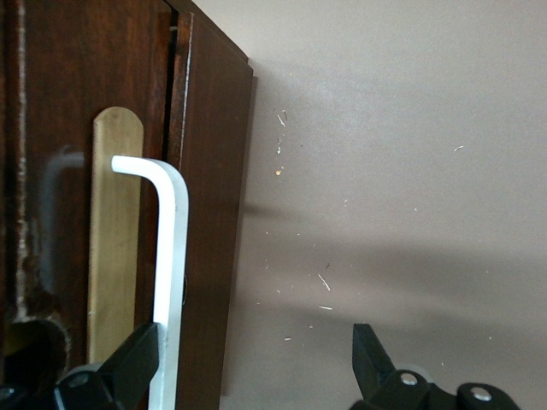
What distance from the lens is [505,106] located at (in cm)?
23.7

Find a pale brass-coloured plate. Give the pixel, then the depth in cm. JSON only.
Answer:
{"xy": [116, 238], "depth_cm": 15.0}

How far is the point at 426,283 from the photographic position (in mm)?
265

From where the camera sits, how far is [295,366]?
0.301 meters

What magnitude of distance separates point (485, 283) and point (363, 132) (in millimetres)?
150

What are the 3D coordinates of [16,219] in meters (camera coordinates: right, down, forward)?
(-0.086, 0.003, 0.108)

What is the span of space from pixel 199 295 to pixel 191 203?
0.243ft

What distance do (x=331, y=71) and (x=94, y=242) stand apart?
0.215 m

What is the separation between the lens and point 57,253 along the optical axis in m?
0.124

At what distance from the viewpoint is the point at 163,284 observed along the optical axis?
144 mm

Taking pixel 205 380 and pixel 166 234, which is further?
pixel 205 380

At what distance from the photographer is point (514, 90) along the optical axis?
0.235 meters

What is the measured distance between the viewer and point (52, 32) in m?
0.110

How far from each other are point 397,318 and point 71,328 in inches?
9.24

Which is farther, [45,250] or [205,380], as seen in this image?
[205,380]

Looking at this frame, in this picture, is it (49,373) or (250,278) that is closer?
(49,373)

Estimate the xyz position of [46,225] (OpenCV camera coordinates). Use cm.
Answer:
(-8.2, 0.6, 11.8)

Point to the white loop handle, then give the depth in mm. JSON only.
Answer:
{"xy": [171, 256], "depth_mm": 141}

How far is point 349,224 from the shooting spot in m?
0.275
